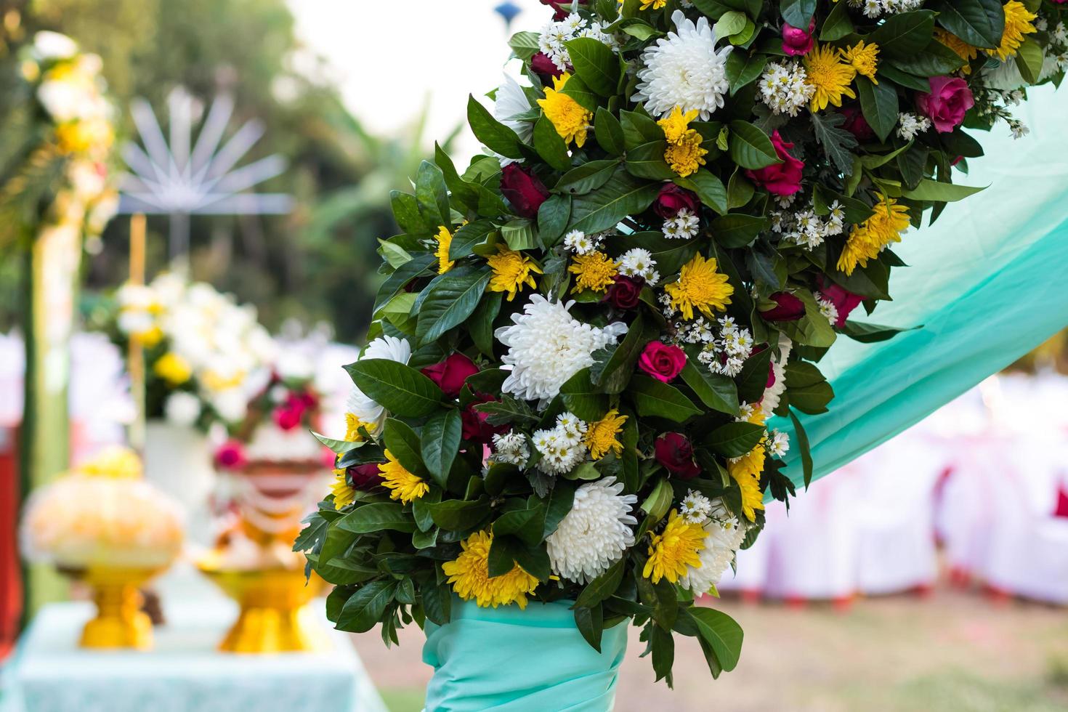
What's the end-to-end length of the white chrysanthemum flower located at column 549, row 347?
close to 0.10m
Could you estimate how far the white chrysanthemum flower located at column 549, row 347 is from the camera?
1.25m from the camera.
How wide is the red rose located at column 779, row 171 where the fingers would close on it?
About 0.04m.
What width must the gripper clear to close on the yellow chrysanthemum flower located at column 481, row 580?
I'd say 0.07m.
